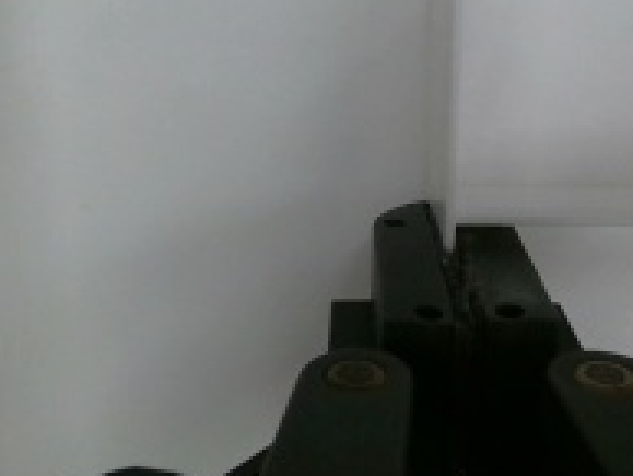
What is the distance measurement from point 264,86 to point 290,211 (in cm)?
2.3

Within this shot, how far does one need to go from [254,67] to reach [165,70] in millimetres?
14

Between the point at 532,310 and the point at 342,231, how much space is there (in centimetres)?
5.5

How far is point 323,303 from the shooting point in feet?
0.438

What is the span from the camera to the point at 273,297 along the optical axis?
0.440 ft

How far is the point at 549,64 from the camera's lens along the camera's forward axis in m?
0.120

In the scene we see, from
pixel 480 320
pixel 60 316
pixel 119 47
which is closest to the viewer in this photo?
pixel 480 320

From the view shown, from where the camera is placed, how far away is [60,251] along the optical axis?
13.3 cm

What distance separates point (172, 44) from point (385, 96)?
3.7cm

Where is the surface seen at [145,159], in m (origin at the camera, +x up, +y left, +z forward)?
(0.014, 0.029, 0.126)

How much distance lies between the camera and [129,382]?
5.60 inches

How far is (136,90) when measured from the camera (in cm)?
12.1

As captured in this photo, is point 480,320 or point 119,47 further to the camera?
point 119,47

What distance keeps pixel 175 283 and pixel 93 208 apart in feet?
0.065

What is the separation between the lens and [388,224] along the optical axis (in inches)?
4.45

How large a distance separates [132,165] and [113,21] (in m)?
0.024

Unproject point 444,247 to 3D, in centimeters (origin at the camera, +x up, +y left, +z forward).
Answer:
(-0.1, -1.9, 10.1)

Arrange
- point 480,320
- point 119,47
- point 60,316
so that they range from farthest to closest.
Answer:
point 60,316
point 119,47
point 480,320

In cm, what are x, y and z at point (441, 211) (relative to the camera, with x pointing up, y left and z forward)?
(0.4, -2.0, 11.1)

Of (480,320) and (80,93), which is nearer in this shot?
(480,320)

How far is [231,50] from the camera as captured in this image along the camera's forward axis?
11.9 centimetres

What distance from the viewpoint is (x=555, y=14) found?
13.0cm
